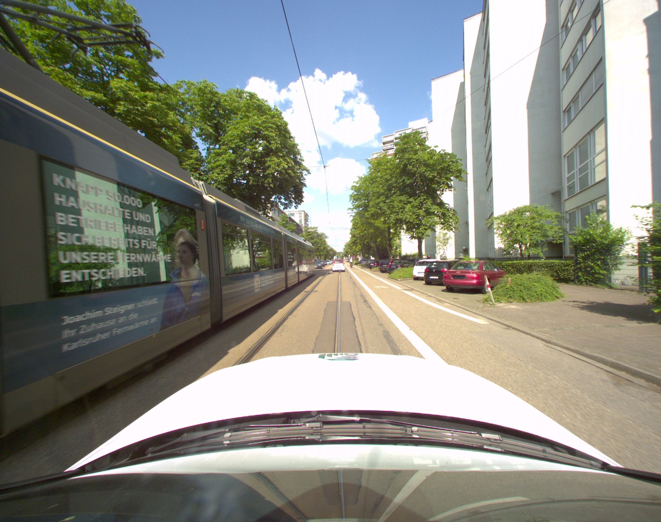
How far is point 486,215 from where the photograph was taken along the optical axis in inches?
972

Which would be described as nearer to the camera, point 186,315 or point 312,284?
point 186,315

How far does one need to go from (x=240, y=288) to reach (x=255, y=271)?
1252 mm

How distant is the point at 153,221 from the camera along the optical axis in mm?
3469

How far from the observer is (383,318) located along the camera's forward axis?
6.44 metres

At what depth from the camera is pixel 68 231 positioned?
7.77ft

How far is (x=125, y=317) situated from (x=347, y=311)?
5216 millimetres

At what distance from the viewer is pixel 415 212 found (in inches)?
720

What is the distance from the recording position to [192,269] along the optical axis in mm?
4287

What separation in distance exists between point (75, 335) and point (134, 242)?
122cm

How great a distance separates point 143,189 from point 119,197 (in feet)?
1.29

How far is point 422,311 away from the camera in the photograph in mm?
7272

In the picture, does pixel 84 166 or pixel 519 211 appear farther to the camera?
pixel 519 211

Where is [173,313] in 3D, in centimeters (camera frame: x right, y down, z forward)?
(-245, 80, 375)

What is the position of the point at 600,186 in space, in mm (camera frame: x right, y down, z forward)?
(13276, -3626, 12368)

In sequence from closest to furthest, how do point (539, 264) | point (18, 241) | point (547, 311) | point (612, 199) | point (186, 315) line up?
point (18, 241) → point (186, 315) → point (547, 311) → point (612, 199) → point (539, 264)

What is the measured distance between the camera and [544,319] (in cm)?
581

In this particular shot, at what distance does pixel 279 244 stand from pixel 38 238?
9302mm

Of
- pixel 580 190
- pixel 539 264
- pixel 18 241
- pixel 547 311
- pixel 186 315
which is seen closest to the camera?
pixel 18 241

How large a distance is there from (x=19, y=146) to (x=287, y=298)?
8566mm

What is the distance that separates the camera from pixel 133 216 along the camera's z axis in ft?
10.1

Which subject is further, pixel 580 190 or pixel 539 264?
pixel 580 190

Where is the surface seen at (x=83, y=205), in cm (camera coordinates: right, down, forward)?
(-257, -55, 252)
